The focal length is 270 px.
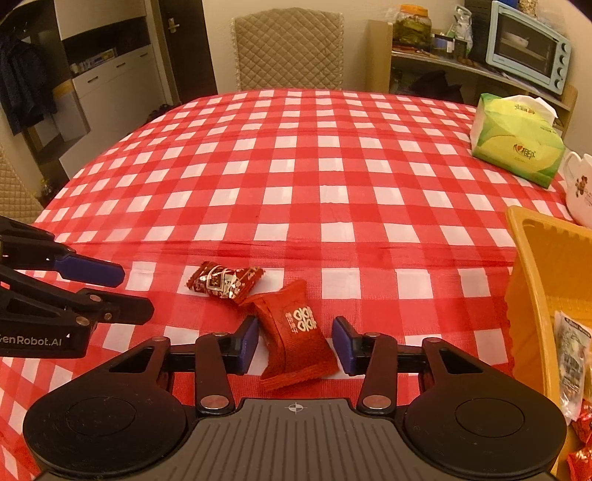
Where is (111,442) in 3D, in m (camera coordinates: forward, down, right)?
(0.036, 0.037, -0.036)

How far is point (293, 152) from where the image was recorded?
12.69 inches

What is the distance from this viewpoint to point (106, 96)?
1.615 metres

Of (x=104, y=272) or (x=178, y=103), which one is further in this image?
(x=178, y=103)

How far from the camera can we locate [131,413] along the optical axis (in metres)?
0.047

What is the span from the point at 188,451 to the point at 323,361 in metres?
0.123

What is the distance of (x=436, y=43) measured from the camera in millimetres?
706

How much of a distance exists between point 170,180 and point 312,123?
219mm

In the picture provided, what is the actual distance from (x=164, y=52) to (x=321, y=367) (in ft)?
10.784

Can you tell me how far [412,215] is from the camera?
23.9 centimetres

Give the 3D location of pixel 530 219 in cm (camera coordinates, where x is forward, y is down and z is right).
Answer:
(14.2, -2.6, 16.7)

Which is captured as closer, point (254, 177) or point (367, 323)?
point (367, 323)

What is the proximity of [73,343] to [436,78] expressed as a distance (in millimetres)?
1395

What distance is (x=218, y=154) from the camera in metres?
0.333

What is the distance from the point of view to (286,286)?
184 millimetres

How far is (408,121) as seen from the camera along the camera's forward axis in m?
0.386

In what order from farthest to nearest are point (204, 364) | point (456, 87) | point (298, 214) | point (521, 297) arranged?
point (456, 87)
point (298, 214)
point (521, 297)
point (204, 364)

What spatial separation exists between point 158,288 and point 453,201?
0.292 metres

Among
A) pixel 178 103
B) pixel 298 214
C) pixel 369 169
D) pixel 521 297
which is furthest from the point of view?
pixel 178 103

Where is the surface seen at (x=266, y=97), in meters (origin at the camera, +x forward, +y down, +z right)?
(0.467, -0.304, -0.054)

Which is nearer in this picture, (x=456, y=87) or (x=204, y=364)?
(x=204, y=364)

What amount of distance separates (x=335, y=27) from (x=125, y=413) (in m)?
1.174

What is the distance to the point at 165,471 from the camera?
34 mm
